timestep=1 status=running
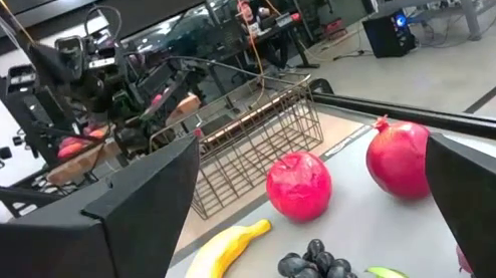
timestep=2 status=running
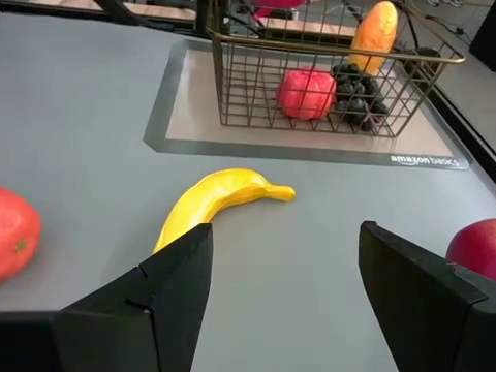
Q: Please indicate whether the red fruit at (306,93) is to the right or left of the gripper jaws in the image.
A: Right
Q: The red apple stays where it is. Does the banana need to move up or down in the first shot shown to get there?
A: Up
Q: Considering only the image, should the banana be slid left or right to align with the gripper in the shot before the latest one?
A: Right
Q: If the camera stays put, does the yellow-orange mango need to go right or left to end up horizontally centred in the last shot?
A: Left
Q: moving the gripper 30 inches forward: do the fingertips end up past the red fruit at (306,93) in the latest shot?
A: Yes
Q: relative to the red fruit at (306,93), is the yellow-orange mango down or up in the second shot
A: Up
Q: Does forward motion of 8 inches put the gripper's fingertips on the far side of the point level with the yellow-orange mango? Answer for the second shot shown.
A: No
